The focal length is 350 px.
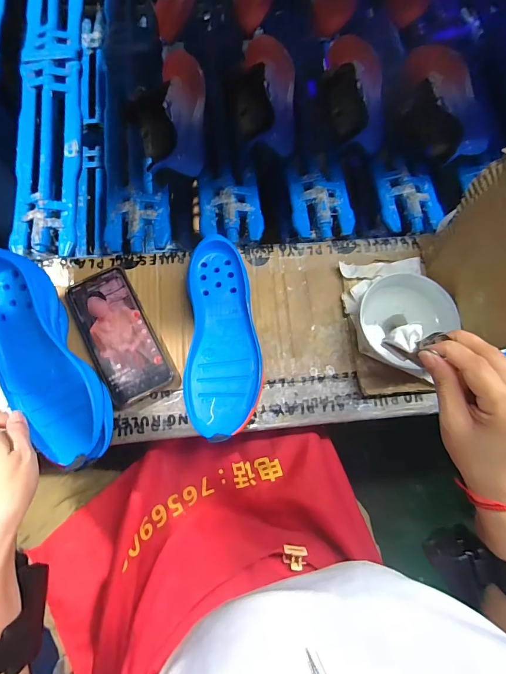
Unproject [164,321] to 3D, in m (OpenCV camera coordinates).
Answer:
(-0.111, -0.020, 0.431)

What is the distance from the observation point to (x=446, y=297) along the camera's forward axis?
0.406 metres

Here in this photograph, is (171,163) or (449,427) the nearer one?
(449,427)

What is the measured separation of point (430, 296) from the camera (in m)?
0.413

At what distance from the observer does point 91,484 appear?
488mm

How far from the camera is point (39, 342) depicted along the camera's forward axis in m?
0.351

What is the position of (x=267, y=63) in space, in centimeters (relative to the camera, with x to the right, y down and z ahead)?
(2.2, -42.6, 52.9)

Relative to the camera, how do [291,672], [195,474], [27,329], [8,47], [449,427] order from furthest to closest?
[8,47]
[195,474]
[27,329]
[449,427]
[291,672]

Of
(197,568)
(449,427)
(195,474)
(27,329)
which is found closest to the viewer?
(449,427)

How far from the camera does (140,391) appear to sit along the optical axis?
0.400m

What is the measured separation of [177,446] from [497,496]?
339 millimetres

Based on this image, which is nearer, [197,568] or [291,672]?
[291,672]

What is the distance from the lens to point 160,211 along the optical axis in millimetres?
513

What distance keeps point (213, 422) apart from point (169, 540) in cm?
18.6

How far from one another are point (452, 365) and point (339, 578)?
18.1 cm

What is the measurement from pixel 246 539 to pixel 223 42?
78.2cm

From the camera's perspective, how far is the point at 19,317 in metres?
0.351

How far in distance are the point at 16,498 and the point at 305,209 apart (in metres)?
0.498

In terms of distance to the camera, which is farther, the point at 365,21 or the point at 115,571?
the point at 365,21

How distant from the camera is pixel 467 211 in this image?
37.1 centimetres

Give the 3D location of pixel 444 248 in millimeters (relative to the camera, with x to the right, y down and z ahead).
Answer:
(225, -105, 418)

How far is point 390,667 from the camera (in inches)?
8.68

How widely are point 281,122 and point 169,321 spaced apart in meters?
0.345
